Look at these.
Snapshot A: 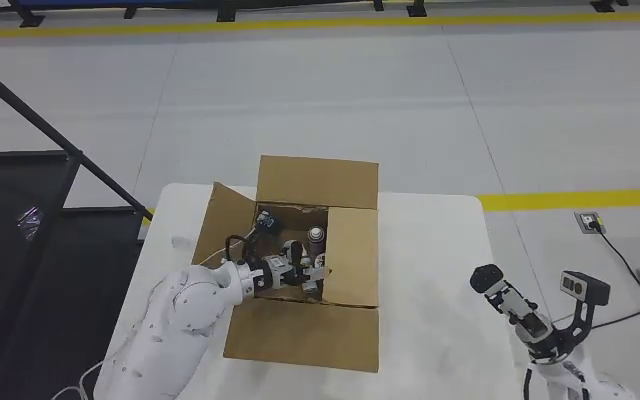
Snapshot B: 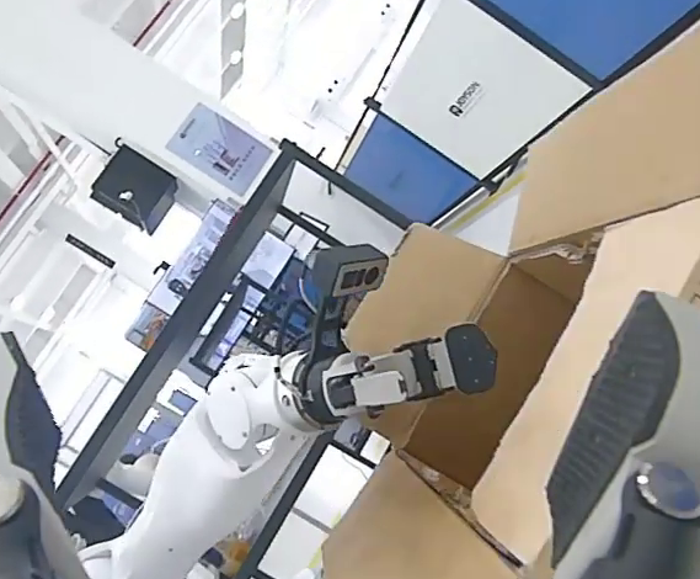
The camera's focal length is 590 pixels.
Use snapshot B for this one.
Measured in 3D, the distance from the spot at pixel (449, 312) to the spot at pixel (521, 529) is thirty centimetres.
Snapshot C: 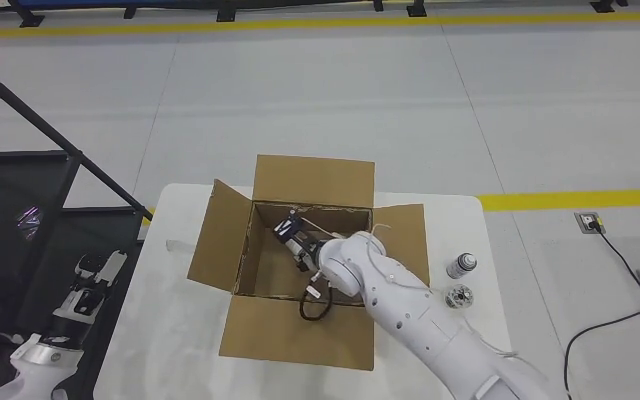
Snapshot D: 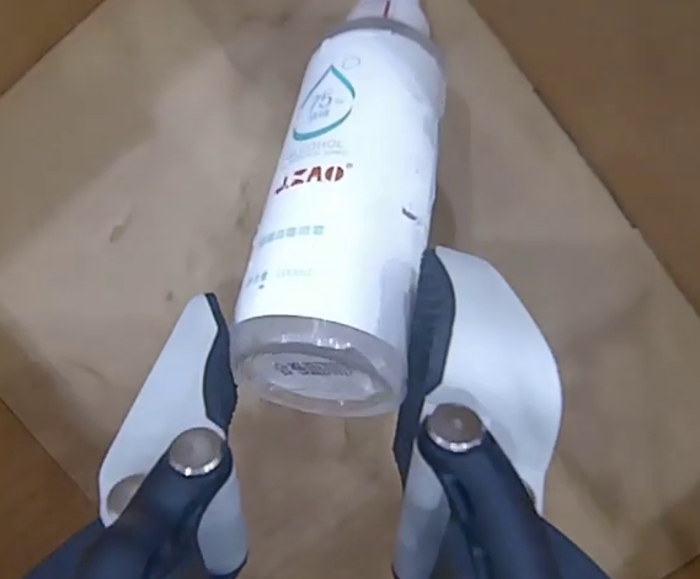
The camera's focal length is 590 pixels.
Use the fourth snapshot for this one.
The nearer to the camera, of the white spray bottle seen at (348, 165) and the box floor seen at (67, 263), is the white spray bottle.
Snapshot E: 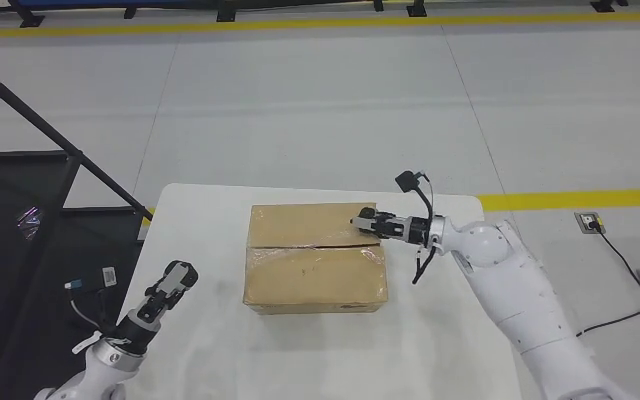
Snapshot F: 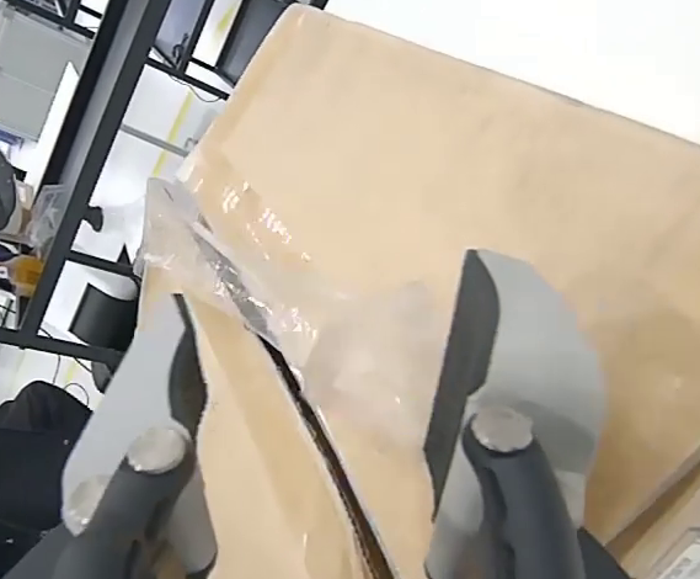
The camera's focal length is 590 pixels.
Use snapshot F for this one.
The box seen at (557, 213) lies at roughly fifteen centimetres from the camera.
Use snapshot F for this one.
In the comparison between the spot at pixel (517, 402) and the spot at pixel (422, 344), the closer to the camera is the spot at pixel (517, 402).
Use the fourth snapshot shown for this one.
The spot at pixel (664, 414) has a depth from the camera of twenty-one centimetres.
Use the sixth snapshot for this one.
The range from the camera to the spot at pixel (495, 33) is forty-four centimetres.
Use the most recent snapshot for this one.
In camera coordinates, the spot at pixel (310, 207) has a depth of twenty-three centimetres.
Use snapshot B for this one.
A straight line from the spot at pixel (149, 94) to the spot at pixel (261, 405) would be three hundred fifty-two centimetres long.
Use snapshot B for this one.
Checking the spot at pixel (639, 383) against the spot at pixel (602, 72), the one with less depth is the spot at pixel (639, 383).
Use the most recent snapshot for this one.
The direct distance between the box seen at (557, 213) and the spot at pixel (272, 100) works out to seventeen centimetres.
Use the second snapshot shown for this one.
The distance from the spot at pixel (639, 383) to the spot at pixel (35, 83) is four hundred fifteen centimetres.
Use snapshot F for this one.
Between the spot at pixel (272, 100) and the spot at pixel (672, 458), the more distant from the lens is the spot at pixel (272, 100).
